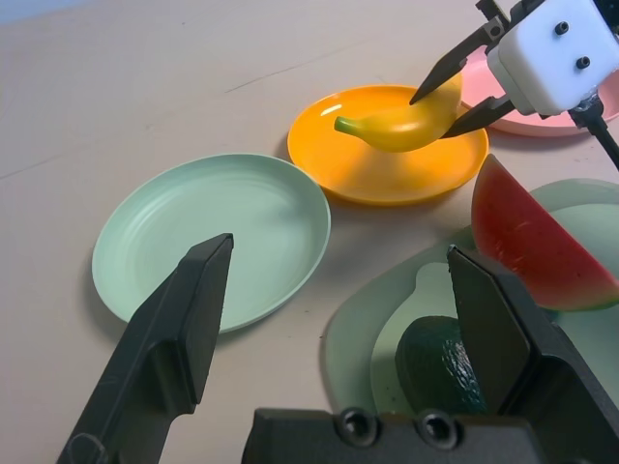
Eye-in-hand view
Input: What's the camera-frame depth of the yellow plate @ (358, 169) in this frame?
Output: Around 38.5 centimetres.
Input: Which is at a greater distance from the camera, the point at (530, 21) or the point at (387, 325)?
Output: The point at (387, 325).
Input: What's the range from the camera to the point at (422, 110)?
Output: Around 31.0 centimetres.
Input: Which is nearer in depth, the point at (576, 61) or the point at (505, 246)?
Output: The point at (576, 61).
